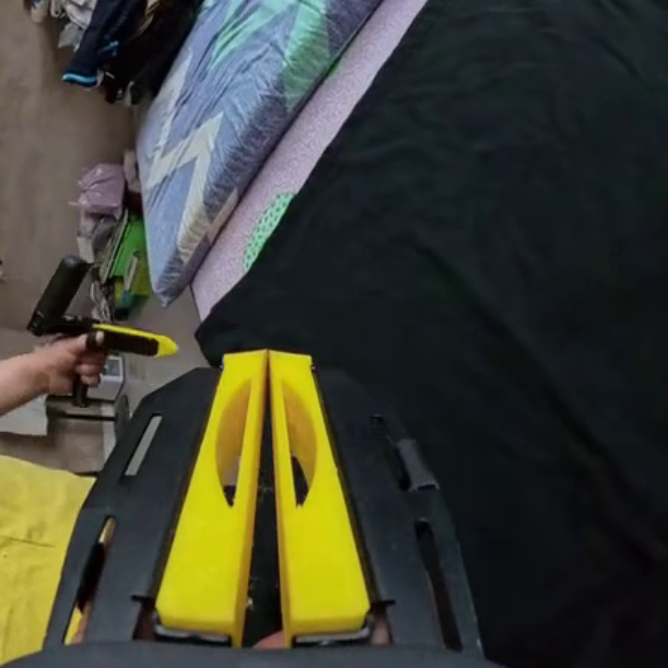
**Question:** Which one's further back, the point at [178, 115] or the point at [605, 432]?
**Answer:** point at [178, 115]

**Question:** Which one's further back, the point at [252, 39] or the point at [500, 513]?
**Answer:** point at [252, 39]

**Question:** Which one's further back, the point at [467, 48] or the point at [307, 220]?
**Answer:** point at [307, 220]

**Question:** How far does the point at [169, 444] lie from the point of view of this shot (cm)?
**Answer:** 8.2

